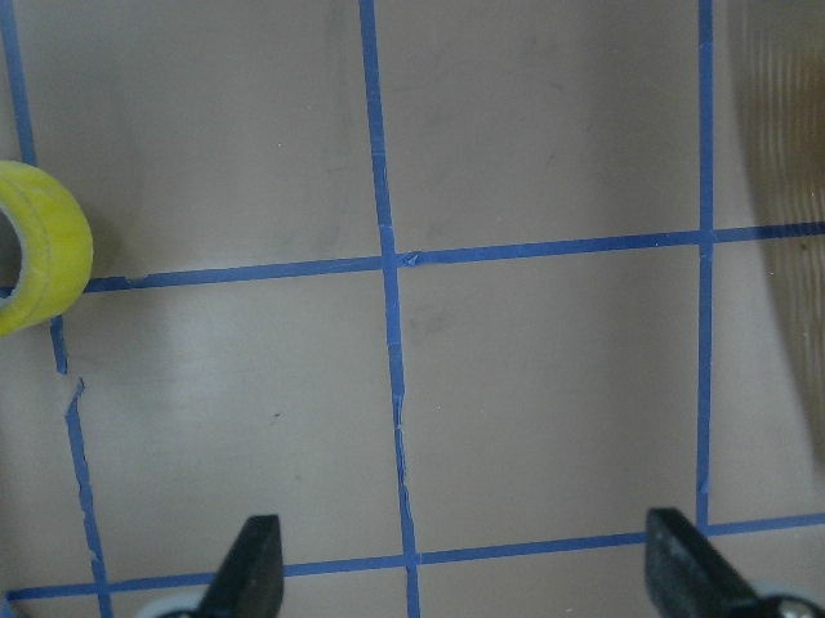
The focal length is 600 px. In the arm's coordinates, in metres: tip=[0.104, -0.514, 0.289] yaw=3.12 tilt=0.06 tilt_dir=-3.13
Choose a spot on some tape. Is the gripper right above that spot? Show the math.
Tape: at (44, 245)
Spot straight below the gripper: (410, 351)
Error right in the picture ≈ -0.230 m
Error up in the picture ≈ 0.082 m
Picture right, in the arm's axes = (cos(yaw), sin(yaw)) = (cos(3.12), sin(3.12)) = (-1.000, 0.022)
Picture up, in the arm's axes = (-sin(yaw), cos(yaw)) = (-0.022, -1.000)
Move = error right · picture right + error up · picture up = -0.230 · (-1.000, 0.022) + 0.082 · (-0.022, -1.000) = (0.228, -0.087) m
Target = tip + move = (0.104, -0.514) + (0.228, -0.087) = (0.332, -0.601) m
Length of the move = √(0.228² + (-0.087)²) = 0.244 m
Lined up (within 0.02 m)? 0.244 ≥ 0.02, so no
